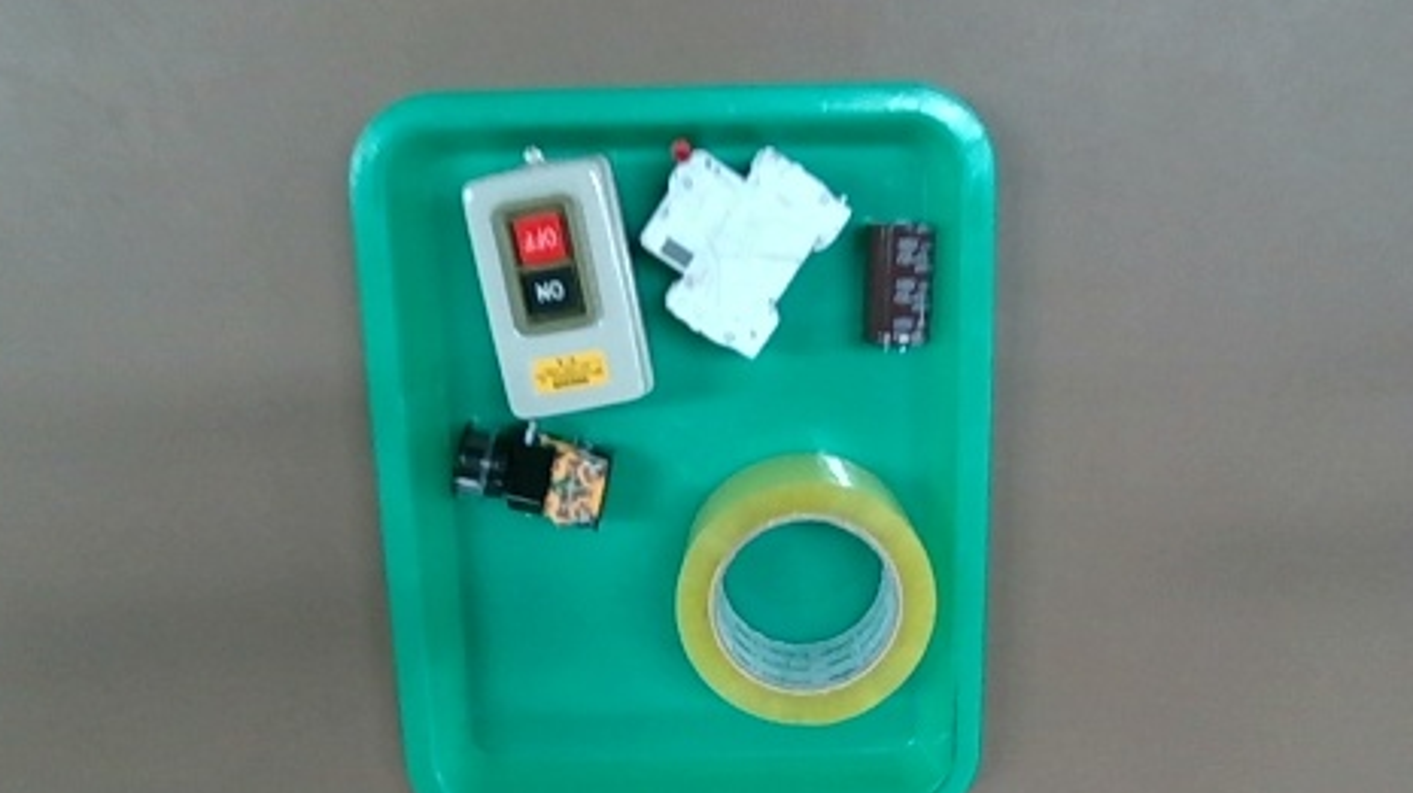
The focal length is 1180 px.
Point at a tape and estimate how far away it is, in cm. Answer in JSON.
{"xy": [803, 682], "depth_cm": 51.9}
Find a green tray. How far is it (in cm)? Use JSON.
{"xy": [560, 712], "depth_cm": 56.6}
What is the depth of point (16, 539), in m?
0.543
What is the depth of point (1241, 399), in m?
0.534
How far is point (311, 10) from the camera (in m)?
0.490
